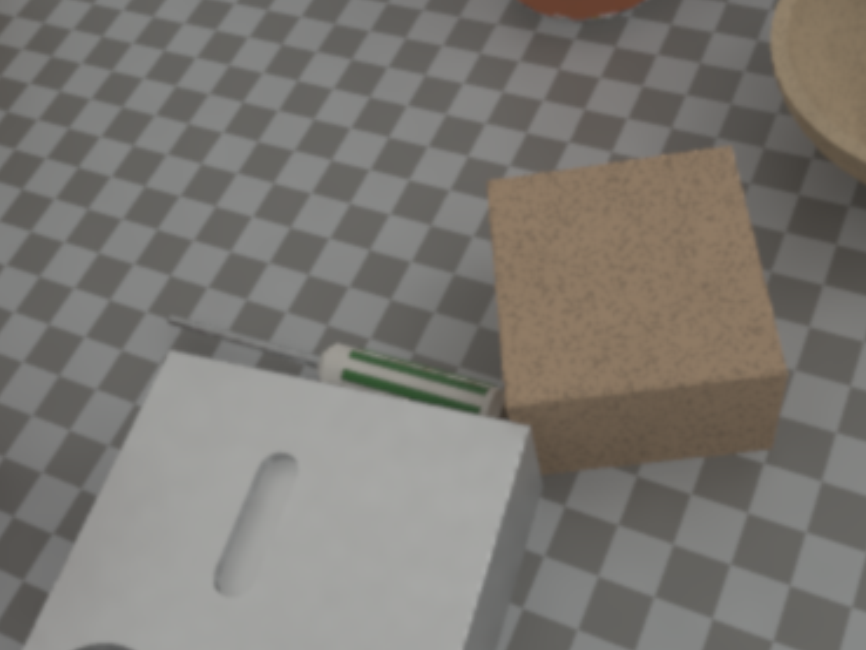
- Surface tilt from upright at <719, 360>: 90°
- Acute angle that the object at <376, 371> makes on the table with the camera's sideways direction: 22°
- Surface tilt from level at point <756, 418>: 90°
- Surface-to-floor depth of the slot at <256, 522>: 0.4 cm
